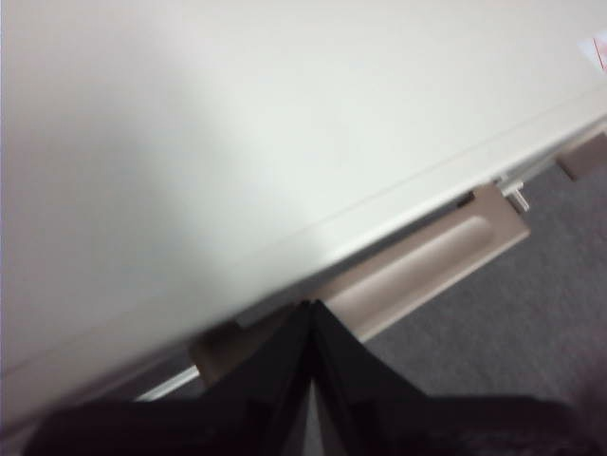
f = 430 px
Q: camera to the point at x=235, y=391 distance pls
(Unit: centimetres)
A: 8.1
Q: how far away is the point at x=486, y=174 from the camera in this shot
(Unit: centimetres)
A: 15.5
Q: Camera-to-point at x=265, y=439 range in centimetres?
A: 6.8
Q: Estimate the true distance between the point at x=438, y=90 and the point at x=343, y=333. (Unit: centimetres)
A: 10.4
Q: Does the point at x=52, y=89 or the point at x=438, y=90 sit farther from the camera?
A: point at x=438, y=90
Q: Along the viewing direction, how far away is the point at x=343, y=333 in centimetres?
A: 10.5
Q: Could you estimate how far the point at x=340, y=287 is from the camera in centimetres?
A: 14.4
